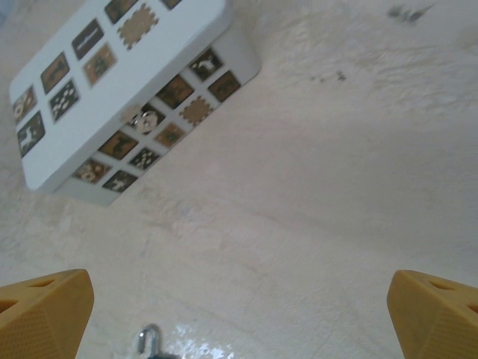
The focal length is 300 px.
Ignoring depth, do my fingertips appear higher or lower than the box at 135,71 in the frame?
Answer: The fingertips are lower in the frame.
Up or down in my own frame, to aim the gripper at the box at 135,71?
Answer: Shift up.
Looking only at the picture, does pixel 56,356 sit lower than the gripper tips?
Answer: Yes.
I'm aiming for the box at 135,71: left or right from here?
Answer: Should be left.
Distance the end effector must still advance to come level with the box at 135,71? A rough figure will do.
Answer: Estimated 20 centimeters.
